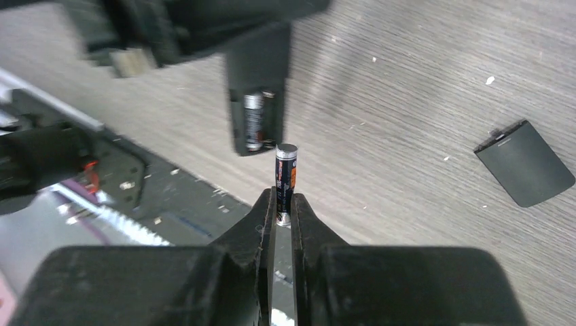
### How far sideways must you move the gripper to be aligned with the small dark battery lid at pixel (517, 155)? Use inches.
Right by 6.5 in

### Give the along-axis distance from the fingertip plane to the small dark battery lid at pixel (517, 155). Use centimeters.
5.5 cm

